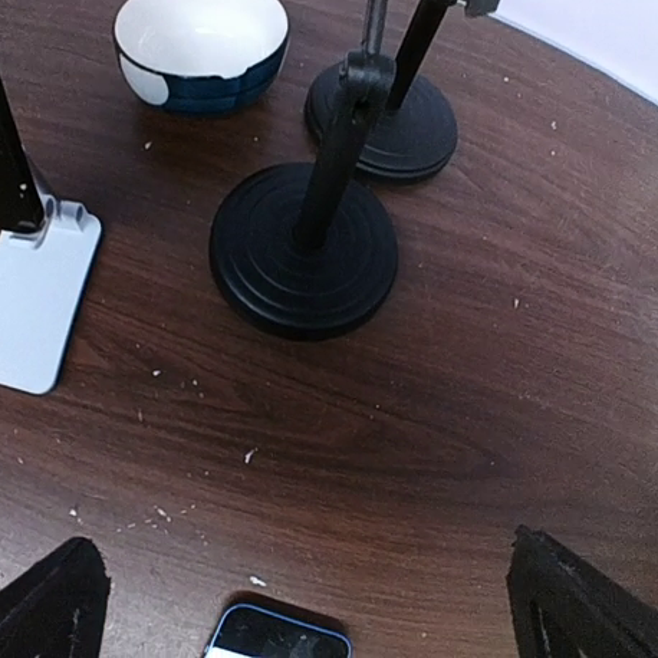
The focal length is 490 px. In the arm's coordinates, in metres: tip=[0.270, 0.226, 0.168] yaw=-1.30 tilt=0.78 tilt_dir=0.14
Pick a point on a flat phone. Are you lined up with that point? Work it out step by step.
Flat phone: at (272, 638)
Where the gripper would land if lowered straight down: (268, 518)
Error right in the image ≈ 0.001 m
Error up in the image ≈ -0.066 m
Image right, in the arm's axes = (cos(yaw), sin(yaw)) = (cos(-1.30), sin(-1.30)) = (0.267, -0.964)
Image up, in the arm's axes = (-sin(yaw), cos(yaw)) = (0.964, 0.267)
Move = error right · image right + error up · image up = 0.001 · (0.267, -0.964) + (-0.066) · (0.964, 0.267) = (-0.063, -0.019) m
Goal = tip + move = (0.270, 0.226) + (-0.063, -0.019) = (0.207, 0.207) m
Length of the move = √((-0.063)² + (-0.019)²) = 0.066 m
Lined up (within 0.02 m)? 0.066 ≥ 0.02, so no
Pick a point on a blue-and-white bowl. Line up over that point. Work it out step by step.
Blue-and-white bowl: at (203, 33)
Where the gripper would land if lowered straight down: (268, 518)
Error right in the image ≈ -0.054 m
Error up in the image ≈ 0.312 m
Image right, in the arm's axes = (cos(yaw), sin(yaw)) = (cos(-1.30), sin(-1.30)) = (0.267, -0.964)
Image up, in the arm's axes = (-sin(yaw), cos(yaw)) = (0.964, 0.267)
Move = error right · image right + error up · image up = -0.054 · (0.267, -0.964) + 0.312 · (0.964, 0.267) = (0.286, 0.135) m
Goal = tip + move = (0.270, 0.226) + (0.286, 0.135) = (0.556, 0.361) m
Length of the move = √(0.286² + 0.135²) = 0.316 m
Already lined up (within 0.02 m)? 0.316 ≥ 0.02, so no
